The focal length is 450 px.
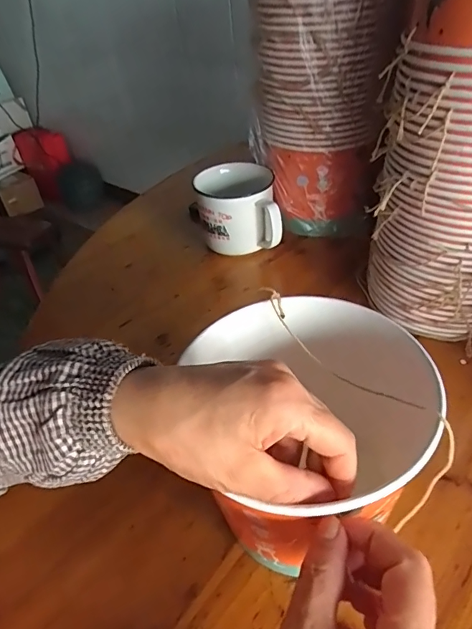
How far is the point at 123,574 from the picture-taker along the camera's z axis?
328 mm

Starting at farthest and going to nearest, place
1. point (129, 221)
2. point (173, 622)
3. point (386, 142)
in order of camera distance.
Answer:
point (129, 221) > point (386, 142) > point (173, 622)

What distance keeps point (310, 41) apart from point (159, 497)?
1.540ft

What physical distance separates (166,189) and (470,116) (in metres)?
0.564

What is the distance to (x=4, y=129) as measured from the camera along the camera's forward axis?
2.365 metres

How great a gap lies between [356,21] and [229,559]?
0.504 meters

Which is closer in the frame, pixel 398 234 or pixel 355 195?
pixel 398 234

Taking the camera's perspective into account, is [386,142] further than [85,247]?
No

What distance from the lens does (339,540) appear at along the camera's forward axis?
213 mm

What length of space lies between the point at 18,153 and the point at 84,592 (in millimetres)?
2626

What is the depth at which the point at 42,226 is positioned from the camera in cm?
166.7

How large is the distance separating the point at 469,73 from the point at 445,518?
0.327 metres

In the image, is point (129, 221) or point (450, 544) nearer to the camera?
point (450, 544)

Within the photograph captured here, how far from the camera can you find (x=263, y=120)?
576 millimetres

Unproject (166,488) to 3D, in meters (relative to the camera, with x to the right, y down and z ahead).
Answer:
(-0.058, 0.145, 0.371)

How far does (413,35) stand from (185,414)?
1.108 feet

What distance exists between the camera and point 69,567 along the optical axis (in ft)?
1.100

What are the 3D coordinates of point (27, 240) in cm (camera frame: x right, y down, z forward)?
(-80.0, -28.5, 171.0)

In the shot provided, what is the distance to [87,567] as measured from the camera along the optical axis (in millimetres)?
334

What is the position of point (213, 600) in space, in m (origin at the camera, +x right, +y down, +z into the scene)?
(-0.016, 0.198, 0.307)

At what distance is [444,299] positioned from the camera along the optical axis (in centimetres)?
43.5

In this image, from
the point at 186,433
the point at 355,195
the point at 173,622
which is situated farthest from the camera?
the point at 355,195

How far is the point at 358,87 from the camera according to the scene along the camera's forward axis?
0.494 meters
